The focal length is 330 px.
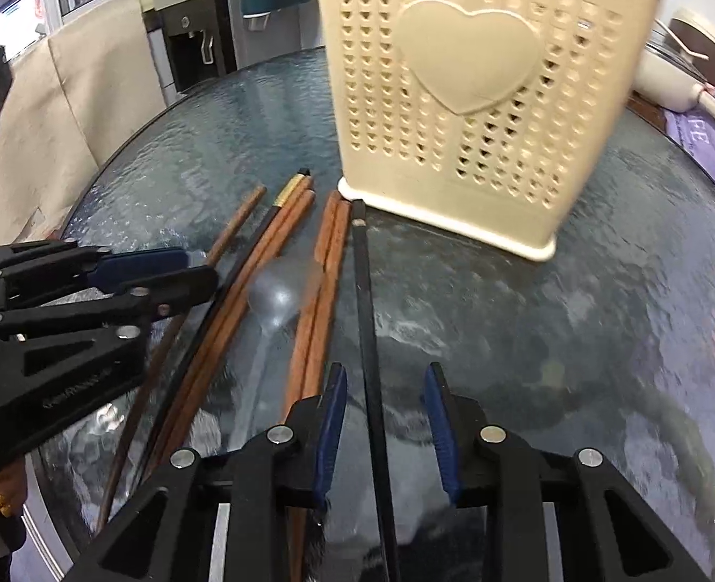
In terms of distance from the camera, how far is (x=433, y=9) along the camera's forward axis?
89 mm

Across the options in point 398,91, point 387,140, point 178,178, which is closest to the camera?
point 398,91

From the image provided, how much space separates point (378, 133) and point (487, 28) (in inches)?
3.07

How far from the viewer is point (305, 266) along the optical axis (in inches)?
6.16

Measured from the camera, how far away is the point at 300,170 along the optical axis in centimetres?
21.0

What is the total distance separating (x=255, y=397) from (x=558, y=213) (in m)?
0.165

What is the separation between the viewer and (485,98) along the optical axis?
0.111 metres

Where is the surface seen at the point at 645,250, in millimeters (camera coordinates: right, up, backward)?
(206, 29, -170)

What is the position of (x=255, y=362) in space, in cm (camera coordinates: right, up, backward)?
(-4.6, -3.2, -14.0)

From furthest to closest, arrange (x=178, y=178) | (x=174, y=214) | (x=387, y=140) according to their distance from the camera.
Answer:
(x=178, y=178) → (x=174, y=214) → (x=387, y=140)

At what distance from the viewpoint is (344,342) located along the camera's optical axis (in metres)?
0.147

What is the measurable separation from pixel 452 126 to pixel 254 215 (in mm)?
129

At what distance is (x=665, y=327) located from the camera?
5.35 inches

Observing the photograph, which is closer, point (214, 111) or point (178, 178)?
point (178, 178)

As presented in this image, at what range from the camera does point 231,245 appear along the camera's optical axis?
0.184m

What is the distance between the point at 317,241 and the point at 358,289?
3.5 centimetres

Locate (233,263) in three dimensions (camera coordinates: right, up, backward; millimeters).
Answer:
(-70, 15, -176)

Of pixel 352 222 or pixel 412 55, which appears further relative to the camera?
pixel 352 222

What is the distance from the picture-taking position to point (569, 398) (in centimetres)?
12.3

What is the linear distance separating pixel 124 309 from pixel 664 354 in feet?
0.847

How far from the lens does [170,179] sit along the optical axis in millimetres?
236

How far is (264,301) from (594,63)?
17.2 centimetres
